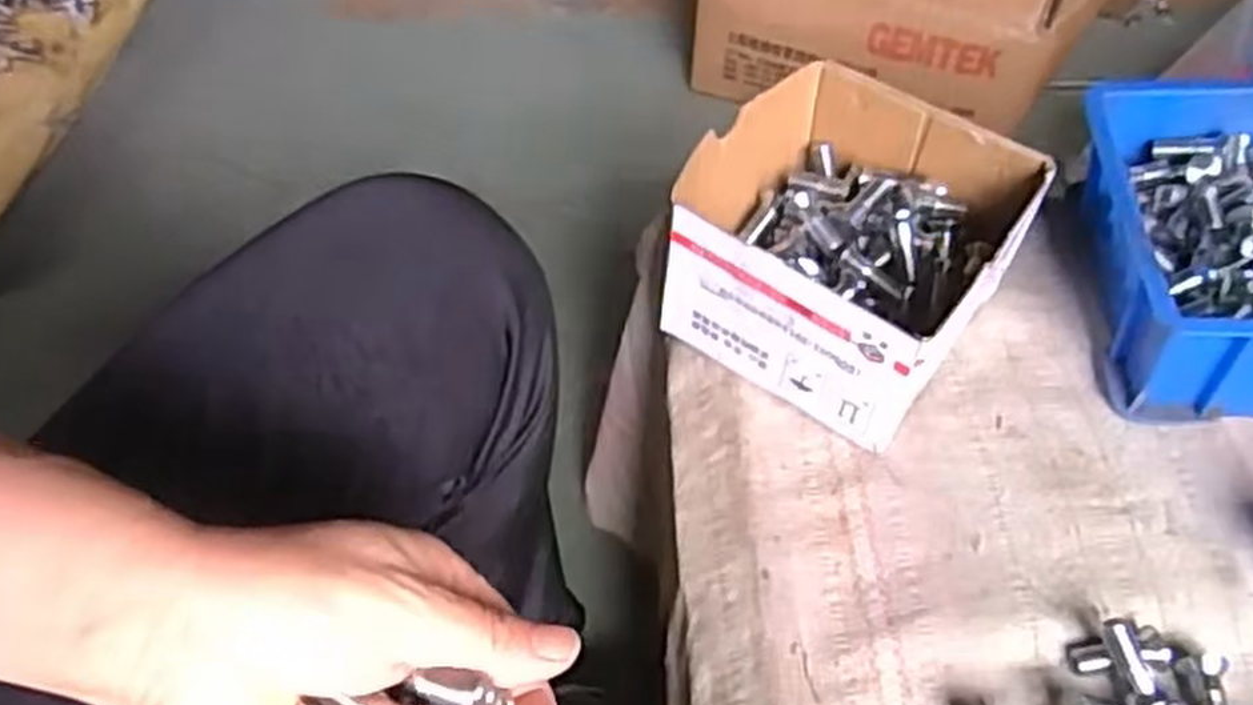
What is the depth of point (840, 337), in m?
0.471
